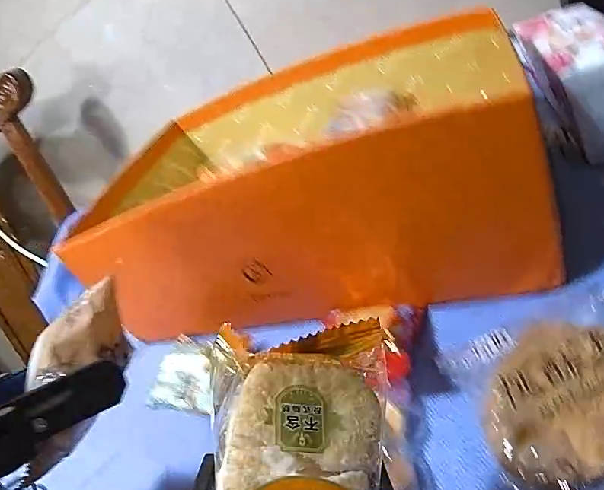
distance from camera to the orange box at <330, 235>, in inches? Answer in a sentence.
Measured from the camera, the orange box at <330, 235> is 9.8 inches away.
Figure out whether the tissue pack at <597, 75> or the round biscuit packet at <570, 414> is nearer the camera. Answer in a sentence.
Comparing how far the round biscuit packet at <570, 414> and the tissue pack at <597, 75> are from the camera, the nearer is the round biscuit packet.
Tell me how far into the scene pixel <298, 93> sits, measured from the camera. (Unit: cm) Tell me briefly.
The z-distance from the camera to pixel <298, 93> is 42.8 centimeters.
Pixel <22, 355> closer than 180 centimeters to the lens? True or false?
True.
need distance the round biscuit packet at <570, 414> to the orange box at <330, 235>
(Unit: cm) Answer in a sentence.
distance from the round biscuit packet at <570, 414> to the orange box at <330, 235> is roughly 14.7 centimeters
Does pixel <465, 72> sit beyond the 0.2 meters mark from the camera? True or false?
True.
